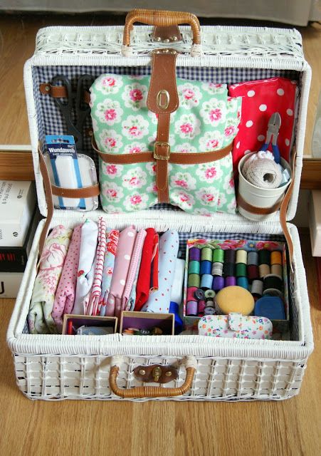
In this picture, how far from the camera is the sewing kit near (164, 214)?
A: 4.5ft
B: 2.5ft
A
In this picture, how far from the camera is the white twine ball near (263, 173)?
A: 8.3ft
B: 4.2ft
B
In this picture, how far from the camera is the small cardboard box near (89, 321)?
A: 8.7ft
B: 4.1ft
B
In this picture, how far from the camera is the sewing basket near (181, 353)?
A: 7.6ft
B: 3.9ft
B
In this picture, how far from the camera is the surface at (36, 257)?
A: 4.3ft
B: 2.5ft
A
In this picture, how far from the camera is the pair of scissors near (74, 106)?
A: 2.8ft
B: 4.3ft
B
How much distance separates the camera from the surface at (15, 172)?
A: 1.5ft
B: 8.3ft
C: 4.7ft
D: 2.7ft
C
